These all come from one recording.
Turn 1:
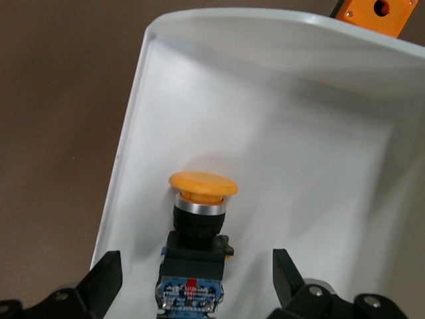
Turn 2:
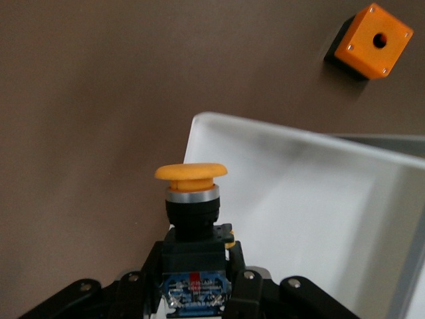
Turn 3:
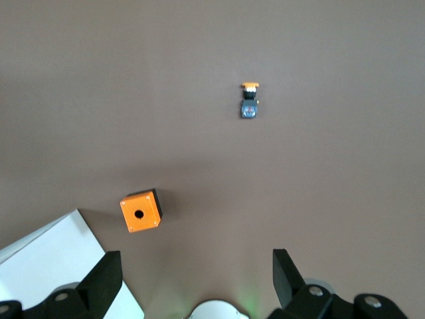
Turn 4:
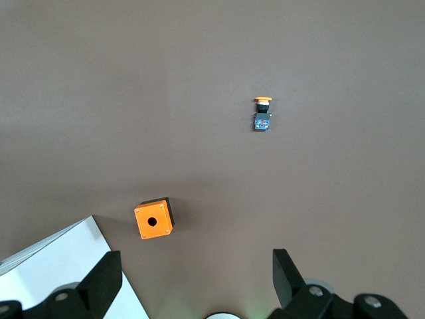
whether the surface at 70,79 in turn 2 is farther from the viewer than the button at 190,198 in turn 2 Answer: yes
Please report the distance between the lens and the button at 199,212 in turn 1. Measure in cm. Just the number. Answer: 13.2
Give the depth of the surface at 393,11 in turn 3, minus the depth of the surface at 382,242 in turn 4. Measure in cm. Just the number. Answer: -8.8
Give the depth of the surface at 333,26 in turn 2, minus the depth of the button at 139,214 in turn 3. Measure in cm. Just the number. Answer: -18.8
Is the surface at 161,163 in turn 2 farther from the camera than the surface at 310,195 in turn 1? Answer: yes
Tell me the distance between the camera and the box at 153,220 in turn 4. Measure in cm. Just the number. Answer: 61.7
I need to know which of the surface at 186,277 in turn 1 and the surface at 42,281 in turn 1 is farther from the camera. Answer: surface at 42,281 in turn 1
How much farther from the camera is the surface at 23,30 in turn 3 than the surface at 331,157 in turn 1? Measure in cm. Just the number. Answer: 41.4
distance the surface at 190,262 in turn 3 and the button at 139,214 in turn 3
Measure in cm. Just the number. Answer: 20.6
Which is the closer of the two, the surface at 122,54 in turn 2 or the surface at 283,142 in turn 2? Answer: surface at 283,142 in turn 2
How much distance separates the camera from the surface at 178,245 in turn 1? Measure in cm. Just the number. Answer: 13.8
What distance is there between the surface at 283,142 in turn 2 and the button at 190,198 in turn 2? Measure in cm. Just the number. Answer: 12.1
